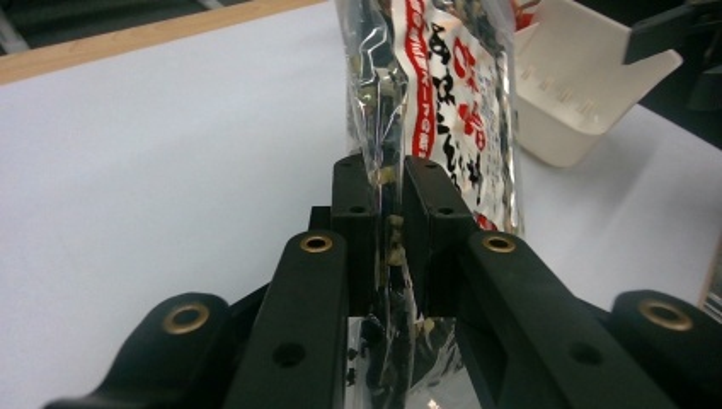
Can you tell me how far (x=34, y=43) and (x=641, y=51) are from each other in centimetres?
183.7

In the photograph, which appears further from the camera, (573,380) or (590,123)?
(590,123)

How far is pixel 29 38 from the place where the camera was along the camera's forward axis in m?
1.36

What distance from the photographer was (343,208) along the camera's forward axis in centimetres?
8.6

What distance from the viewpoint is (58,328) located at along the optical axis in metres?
0.20

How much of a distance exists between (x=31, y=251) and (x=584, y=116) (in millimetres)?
510

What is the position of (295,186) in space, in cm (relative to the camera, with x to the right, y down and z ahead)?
(-5.0, -1.4, 28.6)

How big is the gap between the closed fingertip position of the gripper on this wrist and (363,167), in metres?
0.007

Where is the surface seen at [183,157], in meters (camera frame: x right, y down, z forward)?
(-0.137, -0.037, 0.284)

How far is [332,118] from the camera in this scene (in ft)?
1.13

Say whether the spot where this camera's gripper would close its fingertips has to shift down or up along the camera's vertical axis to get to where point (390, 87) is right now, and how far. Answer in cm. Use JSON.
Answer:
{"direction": "up", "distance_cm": 3.4}

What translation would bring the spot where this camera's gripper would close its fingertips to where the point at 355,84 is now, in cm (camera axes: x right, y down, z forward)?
(-0.7, -3.6, 1.6)

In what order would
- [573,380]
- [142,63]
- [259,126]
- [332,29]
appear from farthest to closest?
[332,29] > [142,63] > [259,126] > [573,380]

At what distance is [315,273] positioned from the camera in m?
0.07

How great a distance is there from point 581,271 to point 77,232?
14.00 inches

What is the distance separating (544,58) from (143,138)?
0.42 meters

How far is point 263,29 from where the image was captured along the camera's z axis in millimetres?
422

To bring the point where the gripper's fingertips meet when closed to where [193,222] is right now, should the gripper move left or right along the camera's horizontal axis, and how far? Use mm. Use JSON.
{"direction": "left", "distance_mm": 118}

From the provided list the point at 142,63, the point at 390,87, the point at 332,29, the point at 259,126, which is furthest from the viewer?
the point at 332,29

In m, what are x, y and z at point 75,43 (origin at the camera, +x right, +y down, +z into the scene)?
(-0.286, -0.162, 0.368)

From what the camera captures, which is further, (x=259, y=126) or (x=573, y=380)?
(x=259, y=126)

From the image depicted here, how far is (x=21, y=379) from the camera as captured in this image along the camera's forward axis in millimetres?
181

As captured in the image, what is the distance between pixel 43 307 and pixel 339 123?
9.73 inches

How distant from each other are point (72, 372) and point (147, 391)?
7.52 inches

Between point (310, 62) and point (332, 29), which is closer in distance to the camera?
point (310, 62)

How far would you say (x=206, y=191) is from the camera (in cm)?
26.8

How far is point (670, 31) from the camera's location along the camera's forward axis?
0.780ft
